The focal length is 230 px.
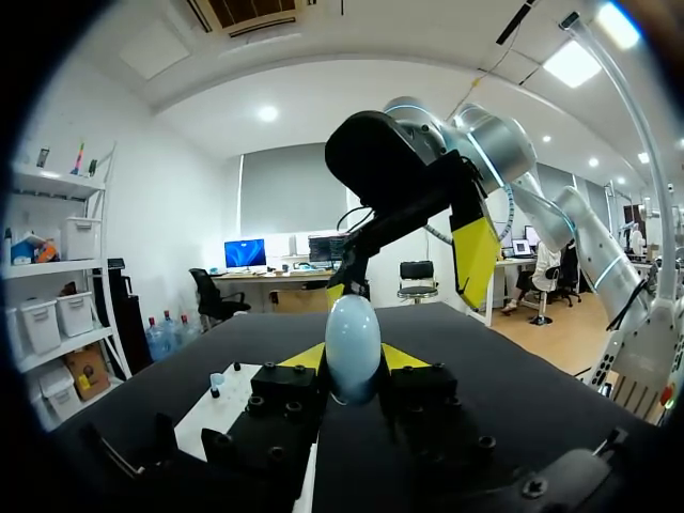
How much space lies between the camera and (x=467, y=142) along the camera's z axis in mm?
260

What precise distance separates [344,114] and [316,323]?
96.33 inches

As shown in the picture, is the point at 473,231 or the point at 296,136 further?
the point at 296,136

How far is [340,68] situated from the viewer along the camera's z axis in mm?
1420

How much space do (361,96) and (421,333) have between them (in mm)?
2314

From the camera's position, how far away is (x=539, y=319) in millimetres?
1727

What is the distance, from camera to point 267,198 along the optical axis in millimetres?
2893

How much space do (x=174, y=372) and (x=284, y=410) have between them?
0.36 m

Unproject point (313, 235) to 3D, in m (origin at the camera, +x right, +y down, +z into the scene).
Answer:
(-0.487, -0.315, 2.775)

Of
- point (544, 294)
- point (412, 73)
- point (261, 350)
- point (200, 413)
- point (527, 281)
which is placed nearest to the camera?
point (200, 413)

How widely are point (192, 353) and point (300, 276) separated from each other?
1.92 m

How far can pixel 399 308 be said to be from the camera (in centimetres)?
66.8

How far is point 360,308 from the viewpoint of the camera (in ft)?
0.34

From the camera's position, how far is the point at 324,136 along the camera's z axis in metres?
2.67

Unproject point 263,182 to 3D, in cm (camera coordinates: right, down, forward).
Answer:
(-126.7, -111.8, 288.7)

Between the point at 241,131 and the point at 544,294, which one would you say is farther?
the point at 241,131

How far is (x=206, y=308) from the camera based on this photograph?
76.51 inches

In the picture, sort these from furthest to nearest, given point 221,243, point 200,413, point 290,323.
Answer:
point 221,243, point 290,323, point 200,413

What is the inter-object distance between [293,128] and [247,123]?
589mm

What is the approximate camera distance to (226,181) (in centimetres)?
289.4

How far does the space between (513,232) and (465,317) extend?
2922mm

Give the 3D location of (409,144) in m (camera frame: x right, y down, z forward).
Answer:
(0.044, -0.090, 0.155)

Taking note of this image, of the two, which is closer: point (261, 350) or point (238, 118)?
point (261, 350)
